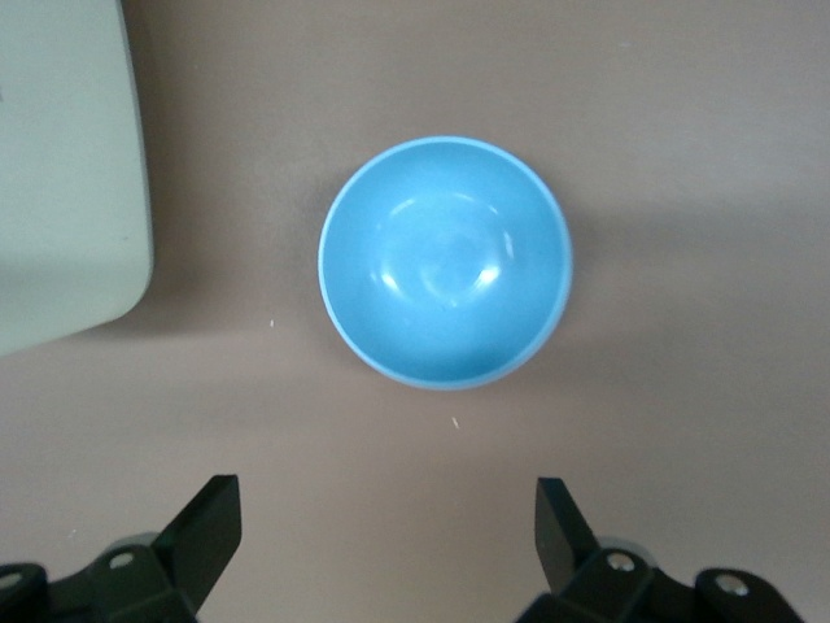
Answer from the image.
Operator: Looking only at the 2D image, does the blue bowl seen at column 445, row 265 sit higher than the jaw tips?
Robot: yes
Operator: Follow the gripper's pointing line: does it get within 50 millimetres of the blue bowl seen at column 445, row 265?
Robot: no
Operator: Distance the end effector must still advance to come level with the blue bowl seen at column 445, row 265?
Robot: approximately 13.8 centimetres
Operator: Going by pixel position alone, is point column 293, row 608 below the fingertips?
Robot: yes
